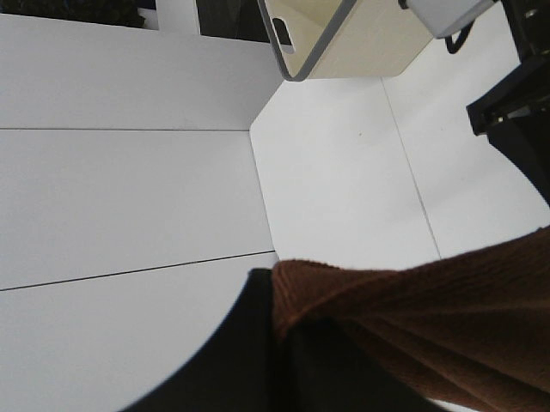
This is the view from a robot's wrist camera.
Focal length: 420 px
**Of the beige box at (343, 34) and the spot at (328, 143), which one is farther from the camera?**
the spot at (328, 143)

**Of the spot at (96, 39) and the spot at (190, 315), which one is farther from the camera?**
the spot at (96, 39)

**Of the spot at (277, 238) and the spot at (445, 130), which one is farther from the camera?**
the spot at (277, 238)

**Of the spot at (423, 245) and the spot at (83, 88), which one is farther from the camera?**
the spot at (83, 88)

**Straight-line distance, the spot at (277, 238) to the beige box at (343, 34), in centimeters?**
~69.9 centimeters

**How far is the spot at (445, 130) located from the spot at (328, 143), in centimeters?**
~30.7 centimeters

